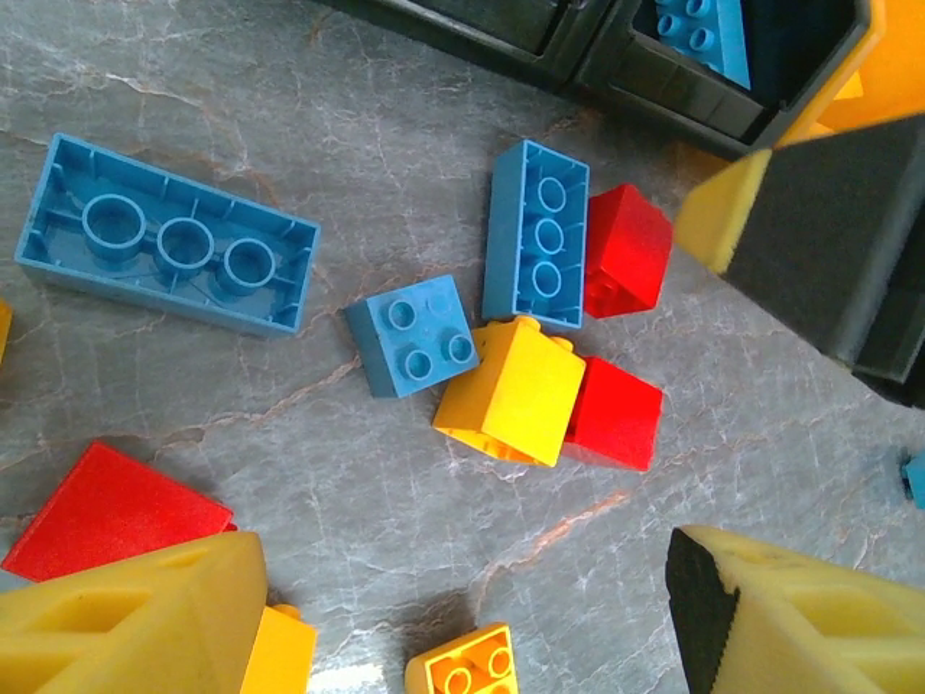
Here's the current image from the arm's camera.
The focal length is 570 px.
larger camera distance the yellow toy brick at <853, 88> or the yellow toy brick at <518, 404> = the yellow toy brick at <853, 88>
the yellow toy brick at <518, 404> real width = 3.5cm
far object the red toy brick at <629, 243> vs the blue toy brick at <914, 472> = the blue toy brick
